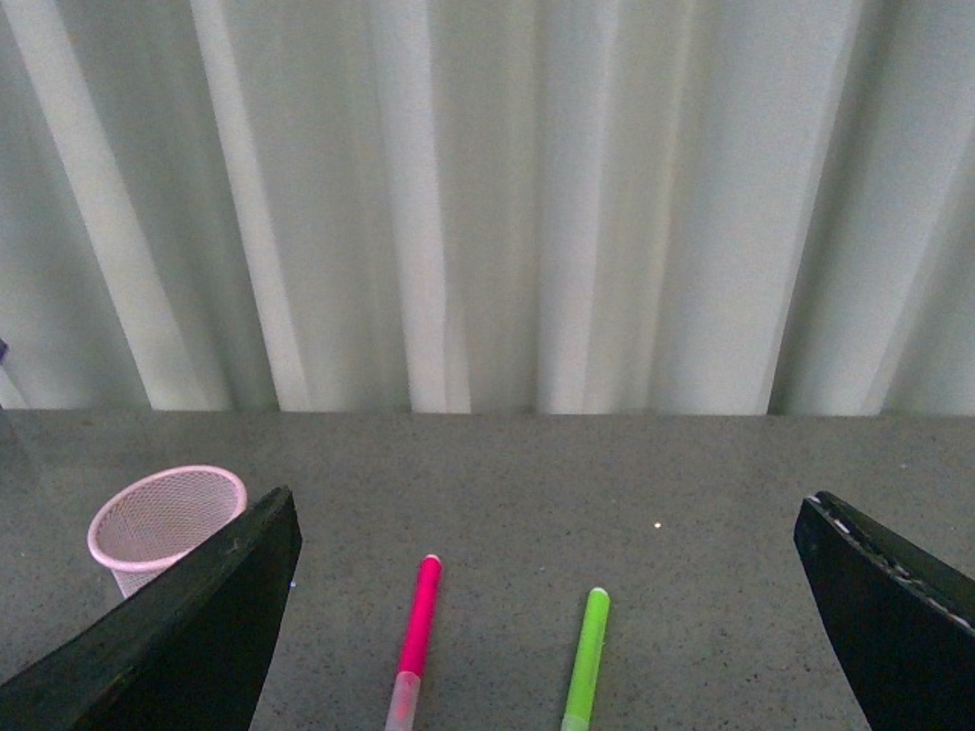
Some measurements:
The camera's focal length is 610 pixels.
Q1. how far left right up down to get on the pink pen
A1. Left 57mm, down 278mm.

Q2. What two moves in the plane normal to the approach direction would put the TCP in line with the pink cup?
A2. Left 231mm, down 227mm.

